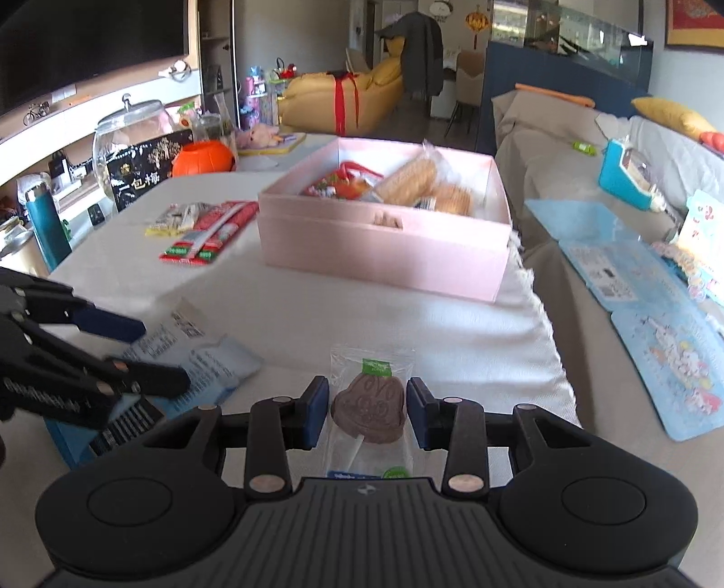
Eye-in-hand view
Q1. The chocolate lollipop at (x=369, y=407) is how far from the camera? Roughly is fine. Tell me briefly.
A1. 131 mm.

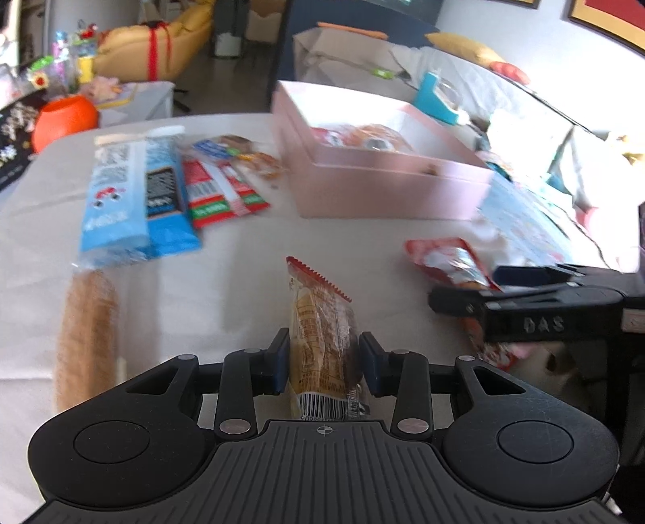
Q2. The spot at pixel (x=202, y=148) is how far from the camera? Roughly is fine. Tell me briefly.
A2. 244 mm.

